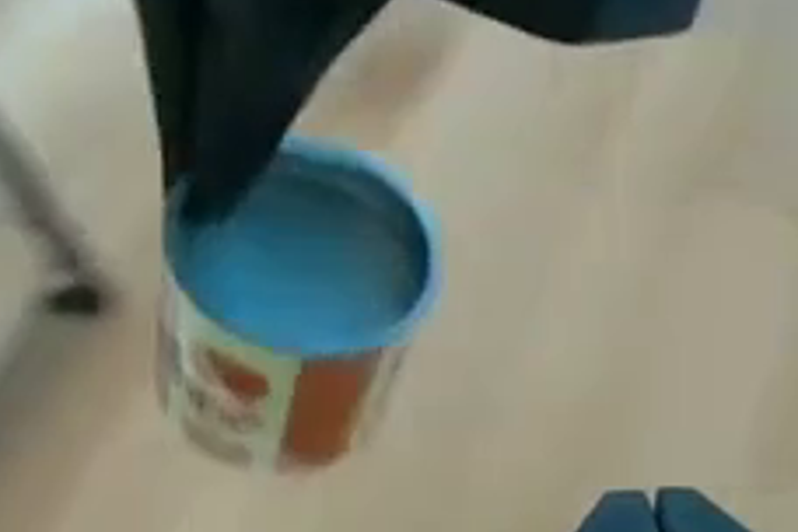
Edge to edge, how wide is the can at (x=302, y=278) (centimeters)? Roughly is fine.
Maybe 6 cm.

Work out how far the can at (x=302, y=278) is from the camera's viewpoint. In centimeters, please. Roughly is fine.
27 cm, roughly.

